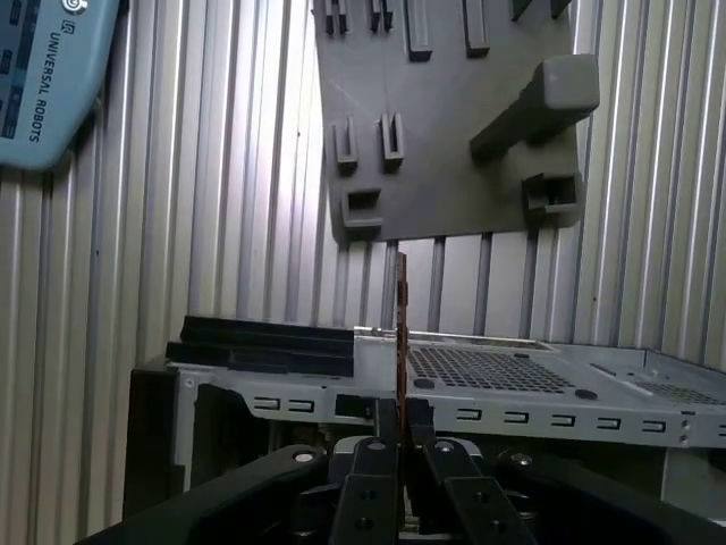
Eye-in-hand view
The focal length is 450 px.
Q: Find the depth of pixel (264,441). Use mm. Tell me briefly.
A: It's roughly 350 mm from the lens.
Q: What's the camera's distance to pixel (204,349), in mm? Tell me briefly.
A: 213 mm, roughly.
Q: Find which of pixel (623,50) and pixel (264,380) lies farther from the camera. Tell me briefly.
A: That's pixel (623,50).
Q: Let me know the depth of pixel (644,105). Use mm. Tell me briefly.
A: Approximately 375 mm.
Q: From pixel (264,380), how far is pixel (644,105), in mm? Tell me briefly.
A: My estimate is 383 mm.
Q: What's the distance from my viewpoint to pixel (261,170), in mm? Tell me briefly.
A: The camera is 357 mm from pixel (261,170).
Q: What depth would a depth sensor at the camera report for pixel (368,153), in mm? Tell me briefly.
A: I'd estimate 357 mm.
